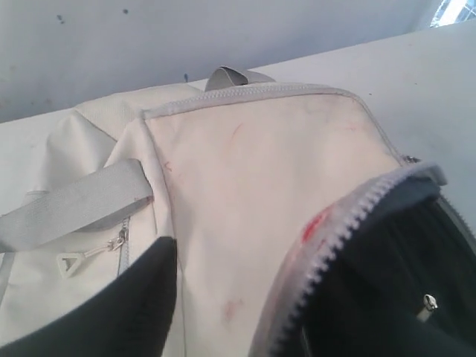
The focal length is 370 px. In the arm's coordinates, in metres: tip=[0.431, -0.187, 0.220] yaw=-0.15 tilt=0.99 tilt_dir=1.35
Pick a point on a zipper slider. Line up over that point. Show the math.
Zipper slider: at (430, 304)
Where the gripper would land: (215, 345)
Error right in the image: about 0.173 m
Error up in the image: about 0.036 m
Image right, in the arm's axes = (cos(yaw), sin(yaw)) = (cos(-0.15), sin(-0.15)) = (0.989, -0.149)
Image up, in the arm's axes = (-sin(yaw), cos(yaw)) = (0.149, 0.989)
Move = error right * image right + error up * image up = 0.173 * (0.989, -0.149) + 0.036 * (0.149, 0.989) = (0.176, 0.010) m
Target = tip + move = (0.431, -0.187) + (0.176, 0.010) = (0.607, -0.177) m
Distance to move = sqrt(0.176^2 + 0.010^2) = 0.176 m
Lined up before the move (within 0.02 m)? 0.176 >= 0.02, so no
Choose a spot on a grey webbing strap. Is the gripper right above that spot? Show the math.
Grey webbing strap: at (93, 204)
Where the gripper would land: (215, 345)
Error right in the image: about -0.111 m
Error up in the image: about 0.118 m
Image right, in the arm's axes = (cos(yaw), sin(yaw)) = (cos(-0.15), sin(-0.15)) = (0.989, -0.149)
Image up, in the arm's axes = (-sin(yaw), cos(yaw)) = (0.149, 0.989)
Move = error right * image right + error up * image up = -0.111 * (0.989, -0.149) + 0.118 * (0.149, 0.989) = (-0.092, 0.133) m
Target = tip + move = (0.431, -0.187) + (-0.092, 0.133) = (0.339, -0.054) m
Distance to move = sqrt((-0.092)^2 + 0.133^2) = 0.162 m
Lined up (within 0.02 m)? 0.162 >= 0.02, so no
